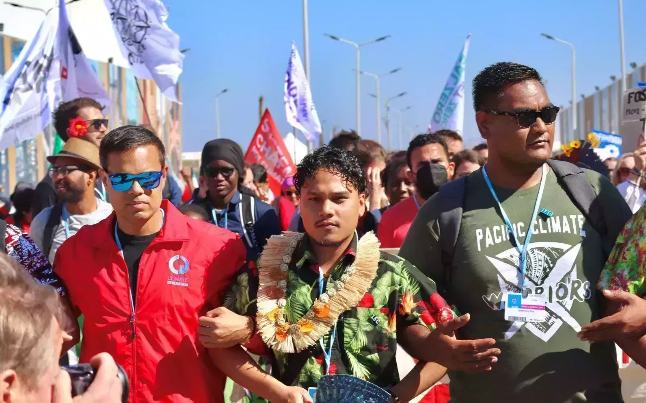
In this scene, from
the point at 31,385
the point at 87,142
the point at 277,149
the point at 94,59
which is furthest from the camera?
the point at 94,59

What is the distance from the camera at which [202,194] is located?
7.17 meters

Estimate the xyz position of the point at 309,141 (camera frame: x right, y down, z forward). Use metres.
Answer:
(-0.25, -1.14, 14.12)

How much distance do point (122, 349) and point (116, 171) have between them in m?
0.90

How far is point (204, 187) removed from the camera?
6897 mm

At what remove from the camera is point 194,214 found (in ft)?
19.0

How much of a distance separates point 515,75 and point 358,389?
5.43ft

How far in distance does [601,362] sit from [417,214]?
3.56 feet

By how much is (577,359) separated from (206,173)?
3.73 m

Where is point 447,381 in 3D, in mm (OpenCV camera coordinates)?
(892, 1284, 5326)

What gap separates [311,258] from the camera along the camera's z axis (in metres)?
3.50

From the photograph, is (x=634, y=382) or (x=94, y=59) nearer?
(x=634, y=382)

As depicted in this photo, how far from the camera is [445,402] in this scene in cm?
519

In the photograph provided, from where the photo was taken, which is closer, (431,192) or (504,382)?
(504,382)

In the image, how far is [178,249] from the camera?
12.3ft

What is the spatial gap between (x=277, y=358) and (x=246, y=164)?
610 centimetres

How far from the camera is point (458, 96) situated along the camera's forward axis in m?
13.5

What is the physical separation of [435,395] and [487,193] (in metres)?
2.11

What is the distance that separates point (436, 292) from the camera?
11.3 ft

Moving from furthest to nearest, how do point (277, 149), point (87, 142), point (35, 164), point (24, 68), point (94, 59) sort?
point (94, 59), point (35, 164), point (277, 149), point (24, 68), point (87, 142)

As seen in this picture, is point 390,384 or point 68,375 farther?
point 390,384

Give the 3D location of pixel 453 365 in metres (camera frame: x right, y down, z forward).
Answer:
(0.56, 0.71, 3.21)

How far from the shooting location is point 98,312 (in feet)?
12.0
